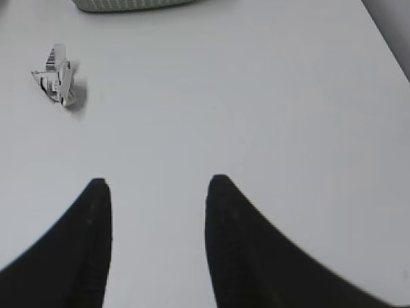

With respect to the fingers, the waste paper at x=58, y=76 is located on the left.
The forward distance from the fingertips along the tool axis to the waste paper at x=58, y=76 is 30.8 centimetres.
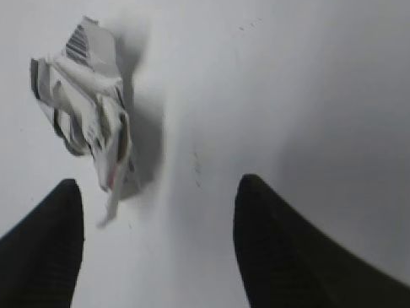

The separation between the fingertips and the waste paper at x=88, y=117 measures 6.8 centimetres.
